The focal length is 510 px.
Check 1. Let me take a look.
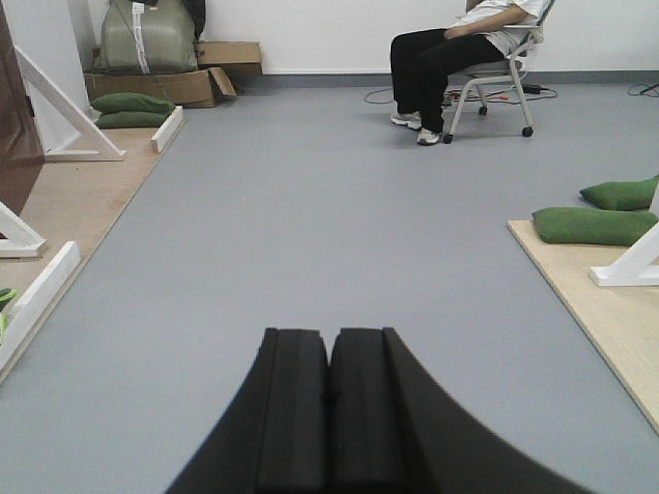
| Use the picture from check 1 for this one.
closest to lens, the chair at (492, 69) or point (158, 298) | point (158, 298) |
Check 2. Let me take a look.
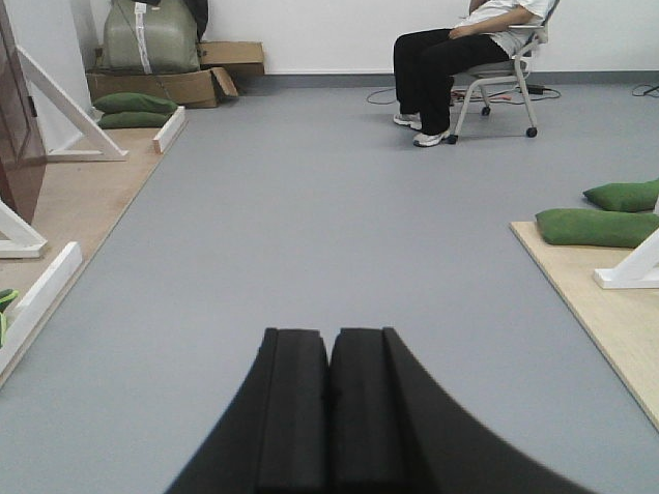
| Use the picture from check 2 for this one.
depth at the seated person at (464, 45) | 2.64 m |
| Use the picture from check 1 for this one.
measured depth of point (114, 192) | 2.32 m |
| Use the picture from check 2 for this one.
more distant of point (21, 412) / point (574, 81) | point (574, 81) |
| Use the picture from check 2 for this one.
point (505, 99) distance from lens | 3.70 m |
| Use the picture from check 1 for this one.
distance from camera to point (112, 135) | 2.99 m |
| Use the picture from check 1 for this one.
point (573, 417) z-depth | 1.23 m |
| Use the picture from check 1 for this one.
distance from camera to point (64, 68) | 2.83 m |
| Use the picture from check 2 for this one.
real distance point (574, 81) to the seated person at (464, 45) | 1.96 m |
